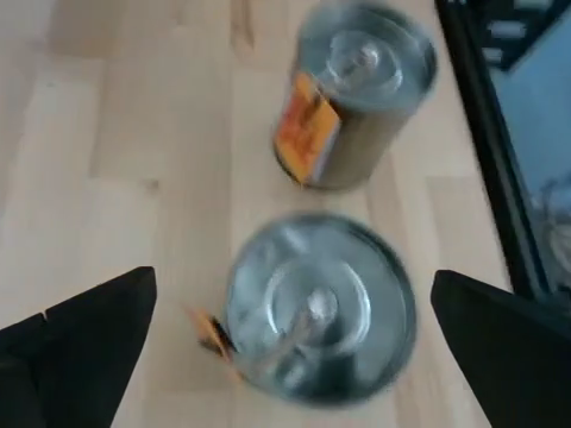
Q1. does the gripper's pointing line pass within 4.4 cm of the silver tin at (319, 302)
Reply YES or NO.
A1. YES

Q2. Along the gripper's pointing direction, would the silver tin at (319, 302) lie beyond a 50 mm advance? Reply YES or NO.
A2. NO

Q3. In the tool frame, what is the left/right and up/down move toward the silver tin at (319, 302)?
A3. 1.4 cm right / 2.7 cm down

